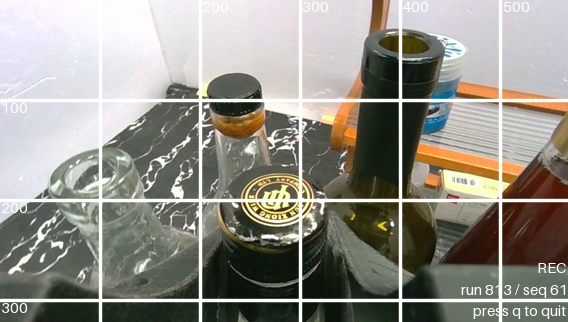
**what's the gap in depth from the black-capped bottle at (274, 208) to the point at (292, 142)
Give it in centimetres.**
The depth of the point at (292, 142) minus the depth of the black-capped bottle at (274, 208) comes out to 47.0 cm.

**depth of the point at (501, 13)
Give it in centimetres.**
The z-distance from the camera to the point at (501, 13) is 43.2 cm.

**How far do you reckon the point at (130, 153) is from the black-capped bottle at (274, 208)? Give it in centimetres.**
The Euclidean distance from the point at (130, 153) to the black-capped bottle at (274, 208) measures 52.1 cm.

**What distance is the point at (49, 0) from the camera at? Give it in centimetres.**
From the viewpoint of this photo, the point at (49, 0) is 49.1 cm away.

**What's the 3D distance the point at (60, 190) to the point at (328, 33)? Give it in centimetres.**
The estimated distance from the point at (328, 33) to the point at (60, 190) is 48.4 cm.

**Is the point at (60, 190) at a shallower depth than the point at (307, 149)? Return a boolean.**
True

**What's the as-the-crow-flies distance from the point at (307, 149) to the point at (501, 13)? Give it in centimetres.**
The Euclidean distance from the point at (307, 149) to the point at (501, 13) measures 31.2 cm.

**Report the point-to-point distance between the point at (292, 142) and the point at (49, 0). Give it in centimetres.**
Straight-line distance, the point at (292, 142) to the point at (49, 0): 38.2 cm.

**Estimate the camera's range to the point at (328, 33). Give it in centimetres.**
The z-distance from the camera to the point at (328, 33) is 54.2 cm.

